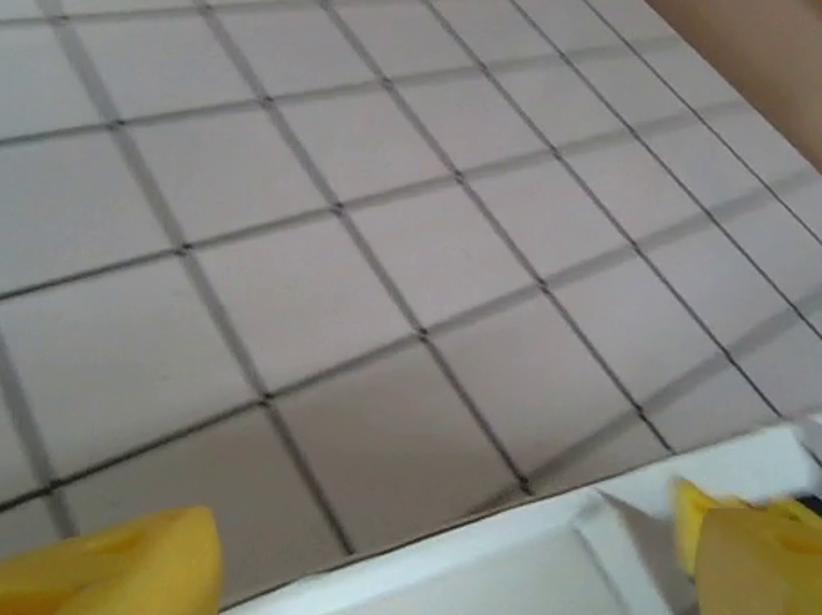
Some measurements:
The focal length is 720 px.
Using the gripper's own axes, the move from the fingertips to the paper box at x=468, y=614 is one centimetre right, twenty-one centimetres down and sixteen centimetres forward.
